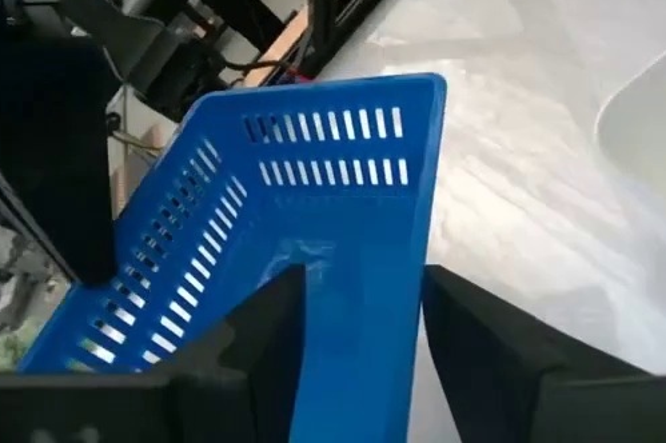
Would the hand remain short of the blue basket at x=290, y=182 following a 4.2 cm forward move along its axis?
Yep.
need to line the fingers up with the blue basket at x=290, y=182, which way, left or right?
left
